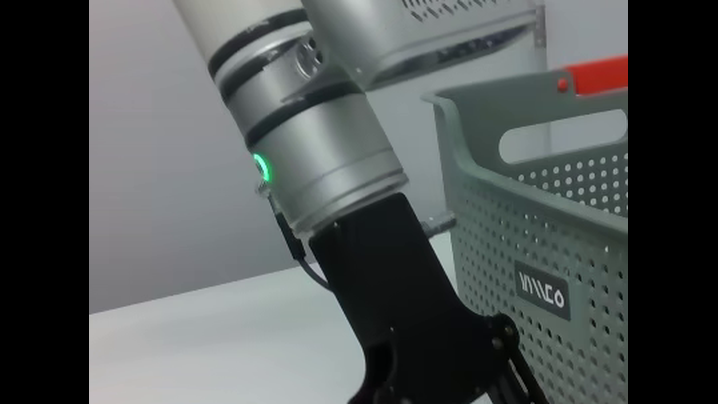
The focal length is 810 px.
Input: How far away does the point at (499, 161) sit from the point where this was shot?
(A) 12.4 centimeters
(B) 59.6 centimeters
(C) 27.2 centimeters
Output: B
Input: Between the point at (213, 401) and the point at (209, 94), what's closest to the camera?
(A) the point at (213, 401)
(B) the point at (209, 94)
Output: A
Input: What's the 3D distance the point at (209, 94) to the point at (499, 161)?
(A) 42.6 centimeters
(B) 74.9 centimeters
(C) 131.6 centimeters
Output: A
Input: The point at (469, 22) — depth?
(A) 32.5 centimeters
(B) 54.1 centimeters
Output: A
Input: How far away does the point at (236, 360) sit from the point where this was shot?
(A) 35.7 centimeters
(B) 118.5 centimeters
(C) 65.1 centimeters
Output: C
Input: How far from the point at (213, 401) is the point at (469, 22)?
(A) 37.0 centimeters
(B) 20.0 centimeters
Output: A
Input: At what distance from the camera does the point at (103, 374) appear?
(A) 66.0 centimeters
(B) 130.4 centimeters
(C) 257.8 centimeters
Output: A
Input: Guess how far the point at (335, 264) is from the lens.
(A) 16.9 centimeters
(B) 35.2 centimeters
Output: B
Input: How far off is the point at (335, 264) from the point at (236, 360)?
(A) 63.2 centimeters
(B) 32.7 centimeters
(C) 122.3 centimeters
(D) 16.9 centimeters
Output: B
